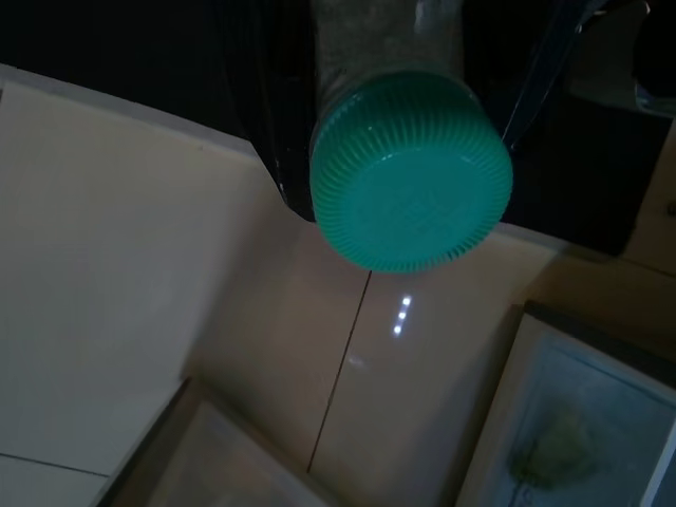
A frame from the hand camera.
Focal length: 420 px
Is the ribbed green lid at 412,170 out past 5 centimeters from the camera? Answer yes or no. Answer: yes
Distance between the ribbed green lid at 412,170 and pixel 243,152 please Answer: approximately 62.6 centimeters
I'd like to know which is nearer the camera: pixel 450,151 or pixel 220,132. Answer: pixel 450,151
